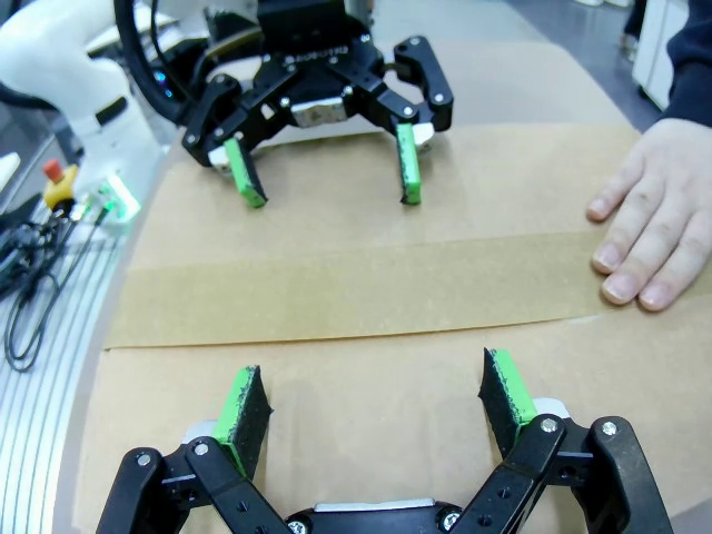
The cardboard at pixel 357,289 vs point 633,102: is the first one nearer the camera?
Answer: Yes.
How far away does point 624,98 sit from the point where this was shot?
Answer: Roughly 184.6 cm.
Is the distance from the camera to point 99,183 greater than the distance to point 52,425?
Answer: Yes.
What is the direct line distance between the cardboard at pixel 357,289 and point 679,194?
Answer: Roughly 17.7 cm.
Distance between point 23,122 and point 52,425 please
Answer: Roughly 282.2 cm.
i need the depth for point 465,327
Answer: Roughly 16.2 cm.
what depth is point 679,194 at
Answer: Roughly 16.2 cm.
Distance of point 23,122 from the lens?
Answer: Roughly 200.9 cm.
